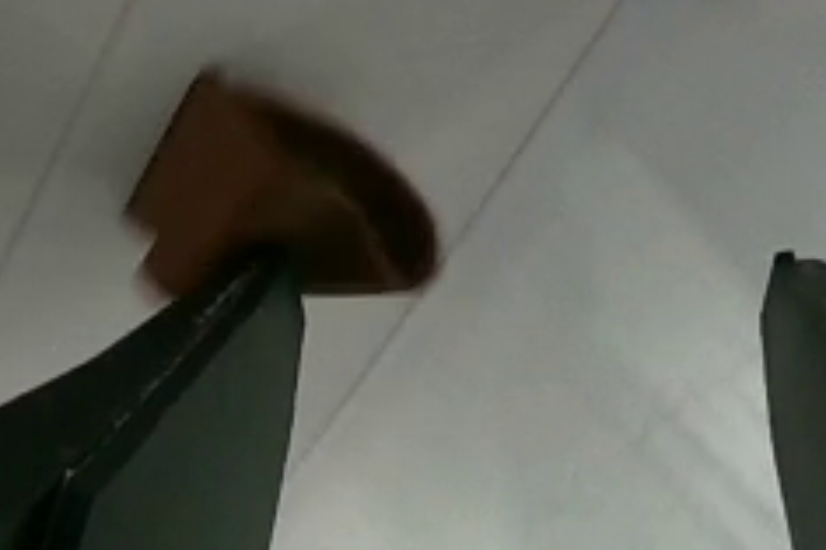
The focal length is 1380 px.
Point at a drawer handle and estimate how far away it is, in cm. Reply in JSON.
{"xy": [274, 197], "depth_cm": 13.4}
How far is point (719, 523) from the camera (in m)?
0.176
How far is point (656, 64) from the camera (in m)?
0.180
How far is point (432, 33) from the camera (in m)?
0.154
